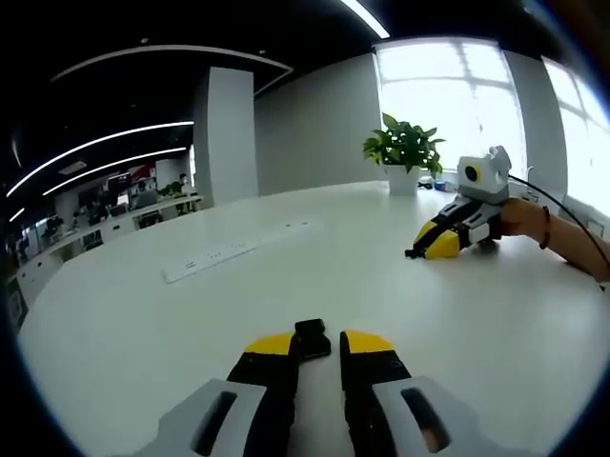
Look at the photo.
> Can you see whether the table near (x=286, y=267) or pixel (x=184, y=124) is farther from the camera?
pixel (x=184, y=124)
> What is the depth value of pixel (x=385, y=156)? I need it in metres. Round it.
around 0.81 metres
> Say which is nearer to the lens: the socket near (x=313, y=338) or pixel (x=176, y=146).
the socket near (x=313, y=338)
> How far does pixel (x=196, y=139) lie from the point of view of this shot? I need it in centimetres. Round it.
around 280 centimetres
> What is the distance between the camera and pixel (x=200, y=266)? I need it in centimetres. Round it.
around 24 centimetres
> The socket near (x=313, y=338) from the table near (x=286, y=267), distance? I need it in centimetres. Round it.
around 13 centimetres
